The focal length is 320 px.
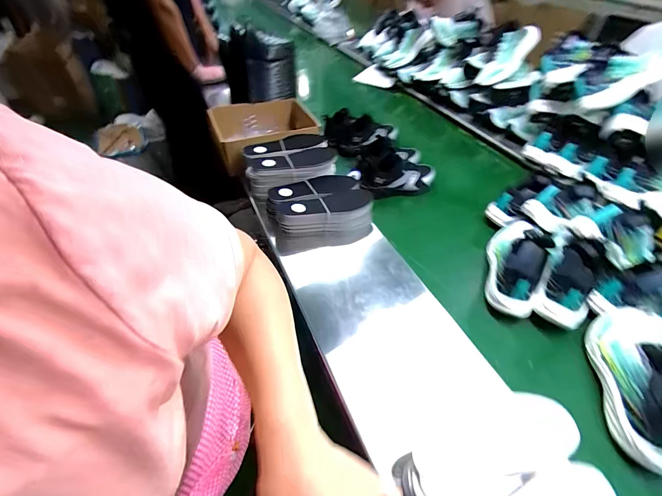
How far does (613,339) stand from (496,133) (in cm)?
76.5

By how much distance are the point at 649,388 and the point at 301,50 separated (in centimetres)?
192.3

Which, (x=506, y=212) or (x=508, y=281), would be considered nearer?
(x=508, y=281)

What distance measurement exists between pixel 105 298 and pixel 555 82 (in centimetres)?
106.4

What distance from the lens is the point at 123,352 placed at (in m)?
0.141

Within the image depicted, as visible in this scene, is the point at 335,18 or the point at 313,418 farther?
the point at 335,18

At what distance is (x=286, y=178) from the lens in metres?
0.752

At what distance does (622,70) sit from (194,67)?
4.392 ft

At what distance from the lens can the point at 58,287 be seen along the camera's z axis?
116 millimetres

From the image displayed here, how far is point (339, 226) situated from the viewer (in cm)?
70.1

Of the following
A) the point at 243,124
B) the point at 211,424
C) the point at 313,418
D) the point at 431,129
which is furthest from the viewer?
the point at 431,129

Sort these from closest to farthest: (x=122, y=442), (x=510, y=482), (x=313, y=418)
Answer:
(x=122, y=442)
(x=313, y=418)
(x=510, y=482)

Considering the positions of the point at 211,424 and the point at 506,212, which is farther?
the point at 506,212

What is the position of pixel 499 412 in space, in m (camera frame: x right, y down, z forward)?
(0.232, 0.227, 0.446)

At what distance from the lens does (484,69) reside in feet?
3.253

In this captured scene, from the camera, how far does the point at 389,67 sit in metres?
1.285

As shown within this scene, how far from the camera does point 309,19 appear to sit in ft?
5.712

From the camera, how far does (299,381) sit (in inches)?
9.73

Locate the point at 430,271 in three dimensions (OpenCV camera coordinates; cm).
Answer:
(22.2, 5.4, 72.6)

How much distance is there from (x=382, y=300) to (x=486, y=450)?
0.875 ft

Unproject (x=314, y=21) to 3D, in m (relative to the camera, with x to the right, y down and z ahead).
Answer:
(-0.089, -1.228, 1.751)

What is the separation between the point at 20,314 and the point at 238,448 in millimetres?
574

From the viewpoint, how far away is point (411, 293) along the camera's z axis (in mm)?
610
